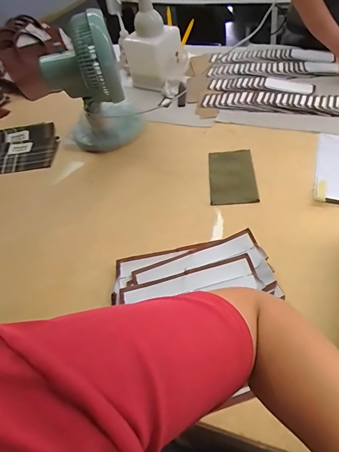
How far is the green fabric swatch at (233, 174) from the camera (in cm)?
78.3
